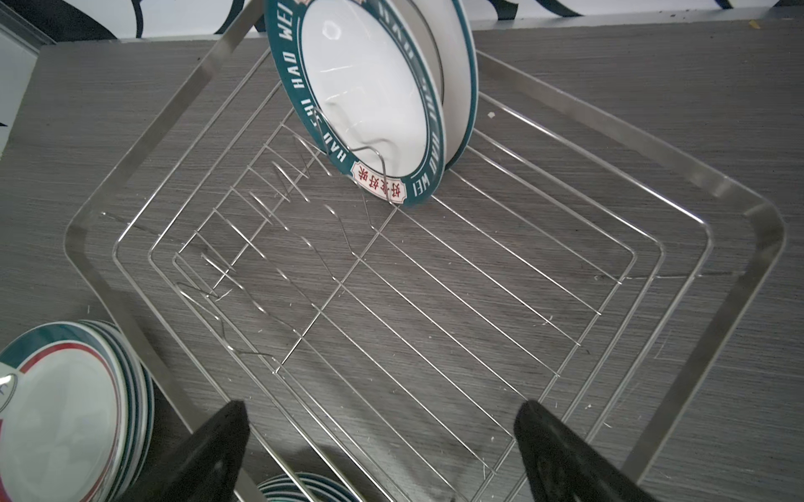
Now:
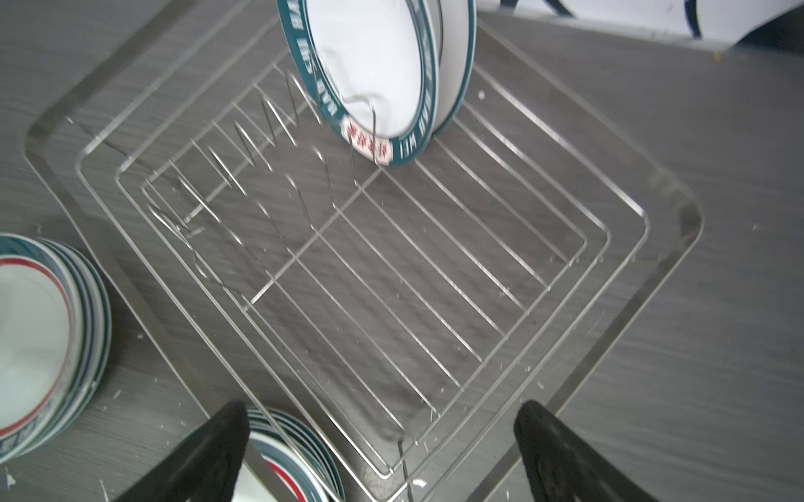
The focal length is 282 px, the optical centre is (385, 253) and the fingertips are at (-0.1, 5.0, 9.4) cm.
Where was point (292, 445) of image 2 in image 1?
out of view
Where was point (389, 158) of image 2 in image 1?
[403, 197]
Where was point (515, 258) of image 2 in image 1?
[554, 282]
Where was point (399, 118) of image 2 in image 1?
[408, 158]
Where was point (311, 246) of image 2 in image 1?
[334, 296]
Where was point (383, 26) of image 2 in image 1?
[381, 73]
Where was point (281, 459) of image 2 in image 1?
out of view
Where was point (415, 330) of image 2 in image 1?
[453, 373]
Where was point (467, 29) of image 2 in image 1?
[468, 68]
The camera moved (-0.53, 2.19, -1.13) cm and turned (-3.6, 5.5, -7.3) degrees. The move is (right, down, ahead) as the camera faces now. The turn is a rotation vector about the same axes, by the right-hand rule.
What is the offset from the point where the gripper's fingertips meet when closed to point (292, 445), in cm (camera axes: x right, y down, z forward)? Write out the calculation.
Match in image 1: out of view, so can't triangulate
Depth ≈ 23.7 cm
Right of the camera ≈ -7.7 cm
Down from the camera ≈ 15.1 cm
From the fingertips = (right, down, depth) - fingertips = (-7.7, 15.1, 23.7) - (-0.1, 5.0, 9.4) = (-7.6, 10.1, 14.3) cm
If I closed now, would that point be between the fingertips? no
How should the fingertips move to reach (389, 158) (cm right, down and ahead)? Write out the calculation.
Match in image 1: (403, 197)
Lens distortion: small, but non-square pixels can throw off triangulation
Depth ≈ 27.4 cm
Right of the camera ≈ 0.4 cm
Down from the camera ≈ -8.6 cm
From the fingertips = (right, down, depth) - fingertips = (0.4, -8.6, 27.4) - (-0.1, 5.0, 9.4) = (0.5, -13.6, 18.0) cm
If I closed now, would that point be between the fingertips? no
